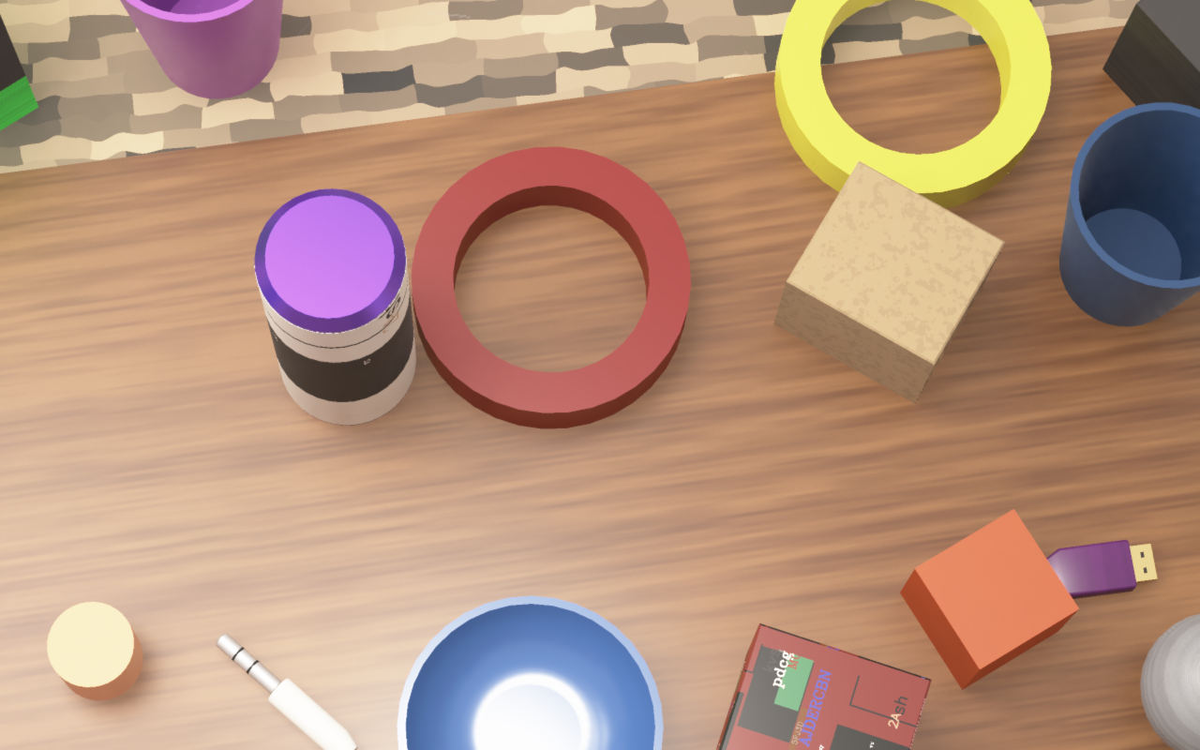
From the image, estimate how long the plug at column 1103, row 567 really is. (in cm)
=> 3.8 centimeters
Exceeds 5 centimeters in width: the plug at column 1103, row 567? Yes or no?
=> no
